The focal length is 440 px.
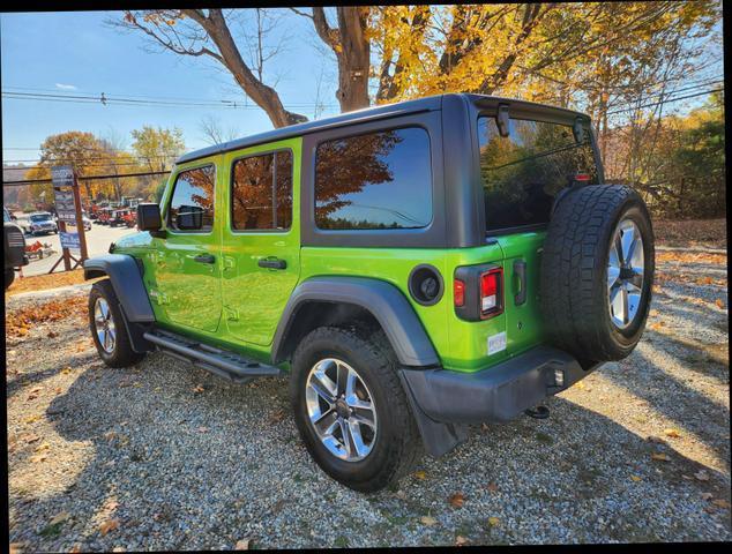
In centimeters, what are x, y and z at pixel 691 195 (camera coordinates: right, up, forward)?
(1283, 321, 1727)

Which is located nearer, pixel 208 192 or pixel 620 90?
pixel 208 192

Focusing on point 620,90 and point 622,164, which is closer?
point 620,90

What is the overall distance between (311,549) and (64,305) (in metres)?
7.21

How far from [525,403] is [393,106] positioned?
1644 millimetres

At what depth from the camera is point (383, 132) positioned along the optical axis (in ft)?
7.66

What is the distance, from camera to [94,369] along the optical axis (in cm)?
461

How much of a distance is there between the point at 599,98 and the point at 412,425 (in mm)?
17849

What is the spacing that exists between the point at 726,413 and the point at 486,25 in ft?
26.9

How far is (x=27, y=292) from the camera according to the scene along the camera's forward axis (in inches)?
352

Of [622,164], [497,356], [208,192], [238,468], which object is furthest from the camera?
[622,164]

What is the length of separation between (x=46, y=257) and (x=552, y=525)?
83.7 ft

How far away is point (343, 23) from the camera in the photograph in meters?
7.82

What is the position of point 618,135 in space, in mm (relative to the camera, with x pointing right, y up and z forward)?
(11135, 6243, 19312)

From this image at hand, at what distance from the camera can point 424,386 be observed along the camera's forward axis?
2121mm

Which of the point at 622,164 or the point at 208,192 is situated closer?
the point at 208,192

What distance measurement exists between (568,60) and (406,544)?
10695 mm

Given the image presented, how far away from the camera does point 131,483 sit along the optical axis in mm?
2672

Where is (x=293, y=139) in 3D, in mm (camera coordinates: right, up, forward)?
(-459, 877, 2781)

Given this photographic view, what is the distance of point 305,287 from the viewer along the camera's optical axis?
8.38 feet

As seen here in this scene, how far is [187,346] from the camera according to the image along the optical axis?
11.7 ft

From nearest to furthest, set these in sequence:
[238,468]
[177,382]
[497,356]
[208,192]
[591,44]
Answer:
[497,356]
[238,468]
[208,192]
[177,382]
[591,44]

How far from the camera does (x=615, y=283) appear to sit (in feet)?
8.09
